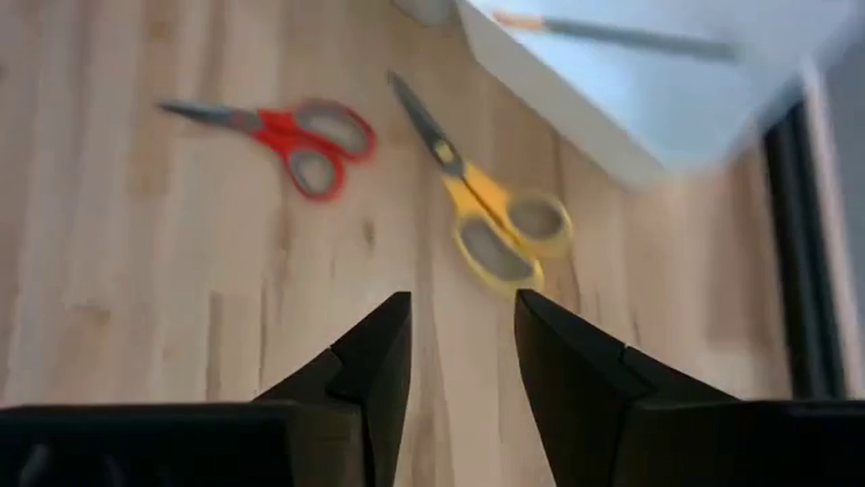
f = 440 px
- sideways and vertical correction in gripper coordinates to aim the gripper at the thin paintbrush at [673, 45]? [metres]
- right: 0.164 metres / up: 0.078 metres
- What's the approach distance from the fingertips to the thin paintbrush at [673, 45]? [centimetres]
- 25.0 centimetres
